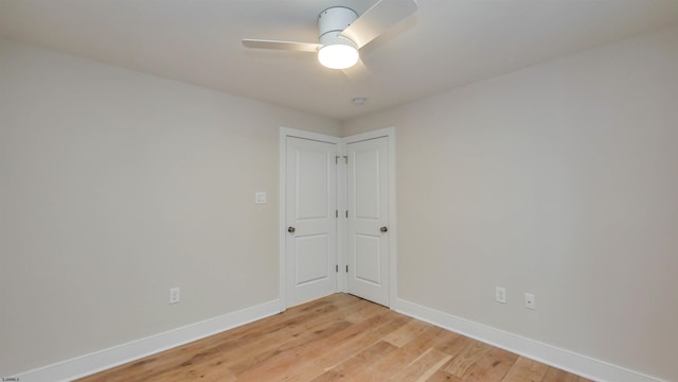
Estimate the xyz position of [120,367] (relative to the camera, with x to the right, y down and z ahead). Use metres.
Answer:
(-1.64, 1.32, 2.11)

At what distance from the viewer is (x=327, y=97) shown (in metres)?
2.91

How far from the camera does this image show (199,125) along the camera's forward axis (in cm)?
263

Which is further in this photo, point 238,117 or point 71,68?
point 238,117

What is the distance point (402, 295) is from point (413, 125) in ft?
6.07

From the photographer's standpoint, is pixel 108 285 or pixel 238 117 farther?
pixel 238 117

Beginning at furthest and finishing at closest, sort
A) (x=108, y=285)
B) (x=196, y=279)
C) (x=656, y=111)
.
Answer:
1. (x=196, y=279)
2. (x=108, y=285)
3. (x=656, y=111)

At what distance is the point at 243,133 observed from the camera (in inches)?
115

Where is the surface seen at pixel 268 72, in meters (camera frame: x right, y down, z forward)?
(-0.58, -0.98, 2.33)

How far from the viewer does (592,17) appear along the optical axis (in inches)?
64.4

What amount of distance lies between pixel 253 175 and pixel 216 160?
40 cm

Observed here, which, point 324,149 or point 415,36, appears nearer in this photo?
point 415,36

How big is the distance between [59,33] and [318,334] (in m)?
2.92

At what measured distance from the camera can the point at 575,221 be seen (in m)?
2.04

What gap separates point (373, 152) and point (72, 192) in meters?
2.77

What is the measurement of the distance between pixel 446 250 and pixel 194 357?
7.80 ft

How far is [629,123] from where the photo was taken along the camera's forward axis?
1.86 meters

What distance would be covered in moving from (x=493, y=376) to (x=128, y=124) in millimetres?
3338

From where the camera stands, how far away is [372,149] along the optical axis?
344cm

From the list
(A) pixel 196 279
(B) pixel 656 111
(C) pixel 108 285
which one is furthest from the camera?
(A) pixel 196 279

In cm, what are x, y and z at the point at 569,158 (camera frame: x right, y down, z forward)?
(169, -24, 207)

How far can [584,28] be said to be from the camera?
174cm

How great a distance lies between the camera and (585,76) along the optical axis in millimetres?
2008
